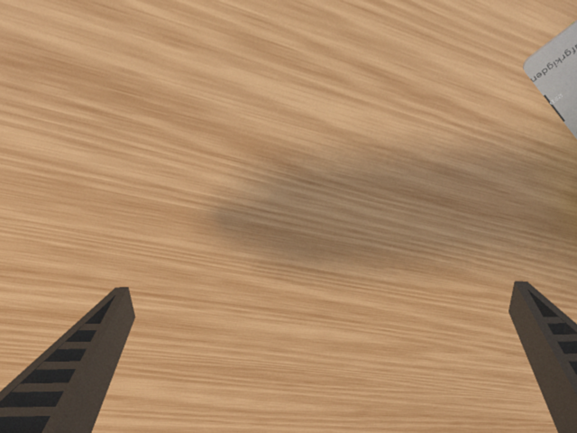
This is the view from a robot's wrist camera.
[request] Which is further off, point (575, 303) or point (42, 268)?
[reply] point (575, 303)
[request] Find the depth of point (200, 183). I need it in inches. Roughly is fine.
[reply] 7 inches
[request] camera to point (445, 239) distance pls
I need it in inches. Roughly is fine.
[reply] 9 inches
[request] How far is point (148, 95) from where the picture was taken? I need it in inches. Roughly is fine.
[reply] 6 inches
